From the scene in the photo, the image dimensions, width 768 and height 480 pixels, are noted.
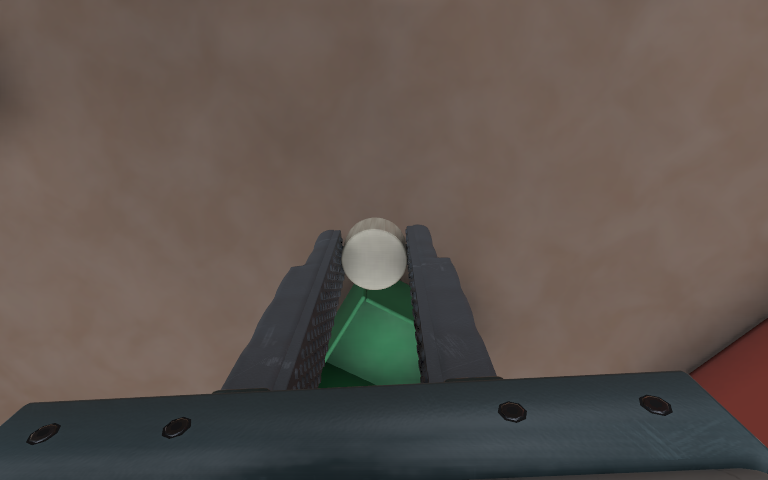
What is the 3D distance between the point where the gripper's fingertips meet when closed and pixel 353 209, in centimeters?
9.7

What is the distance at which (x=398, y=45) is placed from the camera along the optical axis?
0.261 meters

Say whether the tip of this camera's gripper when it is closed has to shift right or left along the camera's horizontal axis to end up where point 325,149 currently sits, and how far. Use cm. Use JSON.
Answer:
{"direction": "left", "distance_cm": 3.7}

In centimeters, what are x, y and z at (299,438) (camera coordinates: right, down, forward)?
(-1.4, 3.3, 6.6)

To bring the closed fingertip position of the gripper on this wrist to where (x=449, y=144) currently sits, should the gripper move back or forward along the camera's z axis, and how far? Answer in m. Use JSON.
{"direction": "forward", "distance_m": 0.074}

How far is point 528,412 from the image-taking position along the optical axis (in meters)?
0.068

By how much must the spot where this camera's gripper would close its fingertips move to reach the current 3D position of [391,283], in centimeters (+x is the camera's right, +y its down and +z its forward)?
(0.8, 1.7, -1.1)

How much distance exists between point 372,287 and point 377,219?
0.114 ft

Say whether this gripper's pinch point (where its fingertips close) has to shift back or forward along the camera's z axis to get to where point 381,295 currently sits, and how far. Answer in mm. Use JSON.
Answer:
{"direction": "forward", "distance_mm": 70}

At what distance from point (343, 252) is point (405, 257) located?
30mm

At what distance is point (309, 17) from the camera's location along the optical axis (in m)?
0.256

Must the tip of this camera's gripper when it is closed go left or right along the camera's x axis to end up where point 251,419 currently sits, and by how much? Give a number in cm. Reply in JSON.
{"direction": "left", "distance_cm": 1.9}

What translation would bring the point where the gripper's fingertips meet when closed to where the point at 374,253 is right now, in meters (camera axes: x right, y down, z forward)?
(0.000, 0.002, -0.017)

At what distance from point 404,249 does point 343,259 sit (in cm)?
3.0

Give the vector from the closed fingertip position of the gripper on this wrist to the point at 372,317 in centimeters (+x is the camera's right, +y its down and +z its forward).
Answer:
(-0.5, 5.9, 11.9)

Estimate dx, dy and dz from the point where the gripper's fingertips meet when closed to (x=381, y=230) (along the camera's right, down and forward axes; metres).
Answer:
(0.003, -0.009, -0.020)

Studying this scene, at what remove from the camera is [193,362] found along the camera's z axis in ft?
1.145

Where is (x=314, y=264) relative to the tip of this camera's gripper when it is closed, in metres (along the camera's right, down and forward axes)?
(-0.024, 0.005, -0.047)

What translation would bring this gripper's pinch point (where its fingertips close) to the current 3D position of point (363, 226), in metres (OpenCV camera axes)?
(-0.005, -0.011, -0.013)

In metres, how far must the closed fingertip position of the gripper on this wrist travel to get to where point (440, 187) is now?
0.106
